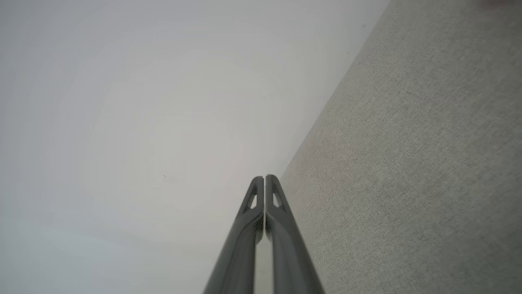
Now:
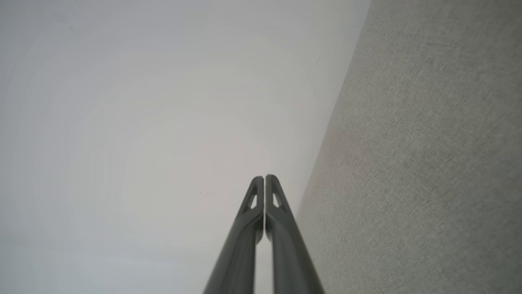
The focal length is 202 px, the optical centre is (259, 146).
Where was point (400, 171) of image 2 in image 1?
[362, 194]
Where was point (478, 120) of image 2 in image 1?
[432, 166]
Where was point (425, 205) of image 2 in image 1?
[376, 226]
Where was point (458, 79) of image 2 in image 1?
[424, 129]
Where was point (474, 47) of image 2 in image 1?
[442, 106]
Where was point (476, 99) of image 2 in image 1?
[434, 149]
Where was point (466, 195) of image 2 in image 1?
[411, 225]
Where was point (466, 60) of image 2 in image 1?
[434, 115]
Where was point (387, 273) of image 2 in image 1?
[333, 280]
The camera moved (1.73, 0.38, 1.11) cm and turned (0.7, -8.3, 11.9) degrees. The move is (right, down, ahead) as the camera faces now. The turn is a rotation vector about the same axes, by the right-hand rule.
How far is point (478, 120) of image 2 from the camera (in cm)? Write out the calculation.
Match in image 1: (432, 166)
Lens distortion: too large to triangulate
Estimated depth ~ 12.9 cm
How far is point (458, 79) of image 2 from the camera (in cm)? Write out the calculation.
Match in image 1: (424, 129)
Lens distortion: too large to triangulate
Estimated depth ~ 14.6 cm
